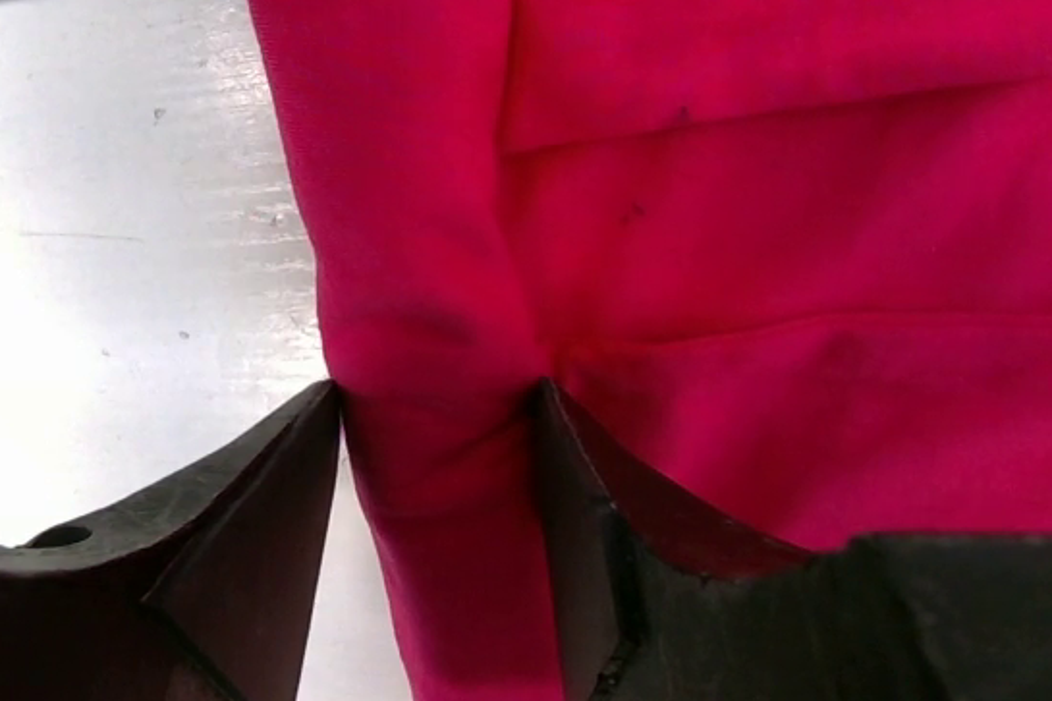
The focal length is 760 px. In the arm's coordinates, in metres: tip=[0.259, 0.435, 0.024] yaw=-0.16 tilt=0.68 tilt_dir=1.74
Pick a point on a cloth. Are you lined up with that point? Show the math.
Cloth: at (684, 136)
Where the gripper would land if lowered straight down: (434, 404)
Offset right in the image ≈ 0.044 m
Offset up in the image ≈ 0.051 m
Image right, in the arm's axes = (cos(yaw), sin(yaw)) = (cos(-0.16), sin(-0.16)) = (0.987, -0.159)
Image up, in the arm's axes = (-sin(yaw), cos(yaw)) = (0.159, 0.987)
Move = offset right · image right + offset up · image up = 0.044 · (0.987, -0.159) + 0.051 · (0.159, 0.987) = (0.052, 0.043) m
New position = tip + move = (0.259, 0.435) + (0.052, 0.043) = (0.311, 0.478) m
Distance to move = √(0.052² + 0.043²) = 0.067 m
Lined up (within 0.02 m)? 0.067 ≥ 0.02, so no
